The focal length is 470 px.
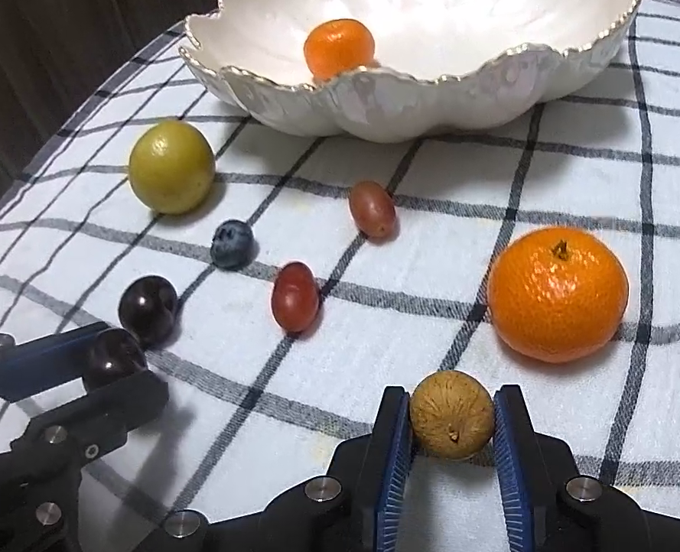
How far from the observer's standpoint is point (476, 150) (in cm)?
22.5

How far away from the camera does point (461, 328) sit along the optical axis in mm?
163

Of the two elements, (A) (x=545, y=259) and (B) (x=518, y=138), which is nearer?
(A) (x=545, y=259)

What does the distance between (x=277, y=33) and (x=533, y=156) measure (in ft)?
0.74

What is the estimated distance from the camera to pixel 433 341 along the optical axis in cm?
16.3

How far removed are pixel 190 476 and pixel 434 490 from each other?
0.09m

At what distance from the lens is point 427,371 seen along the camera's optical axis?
15.6 centimetres

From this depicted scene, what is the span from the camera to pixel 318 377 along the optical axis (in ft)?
0.54

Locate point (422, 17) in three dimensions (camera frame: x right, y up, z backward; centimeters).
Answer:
(5.7, 20.8, -33.5)

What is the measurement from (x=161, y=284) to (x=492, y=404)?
144 mm

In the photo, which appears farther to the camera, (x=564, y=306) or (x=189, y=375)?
(x=189, y=375)

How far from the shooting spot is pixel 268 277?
0.20m

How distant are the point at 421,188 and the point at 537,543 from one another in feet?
0.58

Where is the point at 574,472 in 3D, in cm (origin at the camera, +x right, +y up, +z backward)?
(4.1, -3.7, -7.4)

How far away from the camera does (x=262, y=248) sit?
0.706 ft

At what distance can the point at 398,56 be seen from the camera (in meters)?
0.30

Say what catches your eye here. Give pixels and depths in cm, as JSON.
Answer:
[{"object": "small tan round fruit", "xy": [450, 414], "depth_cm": 10.2}, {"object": "big orange", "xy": [557, 293], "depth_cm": 12.7}]

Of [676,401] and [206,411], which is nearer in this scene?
[676,401]
